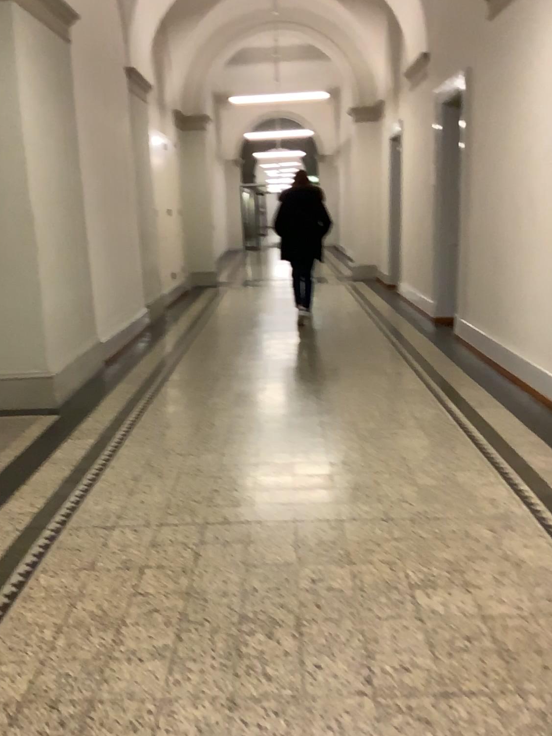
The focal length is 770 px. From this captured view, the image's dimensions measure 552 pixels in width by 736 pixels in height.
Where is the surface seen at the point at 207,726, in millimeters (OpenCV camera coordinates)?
(-186, 968, 2097)

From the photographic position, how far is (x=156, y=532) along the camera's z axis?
11.0 feet

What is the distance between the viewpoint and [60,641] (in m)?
2.53

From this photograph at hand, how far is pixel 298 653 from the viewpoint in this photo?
2.43 metres

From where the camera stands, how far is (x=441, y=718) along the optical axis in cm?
211

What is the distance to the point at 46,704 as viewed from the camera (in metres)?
2.21

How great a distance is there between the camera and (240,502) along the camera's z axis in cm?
367

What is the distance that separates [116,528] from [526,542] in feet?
5.70

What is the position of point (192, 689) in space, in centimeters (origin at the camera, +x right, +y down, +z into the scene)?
(-24, 94, 226)

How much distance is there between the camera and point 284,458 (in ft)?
14.1

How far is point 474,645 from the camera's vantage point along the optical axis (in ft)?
8.03

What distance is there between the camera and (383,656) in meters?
2.40

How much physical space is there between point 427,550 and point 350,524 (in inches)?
15.4

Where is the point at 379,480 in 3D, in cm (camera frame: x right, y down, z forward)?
(52, 57, 393)
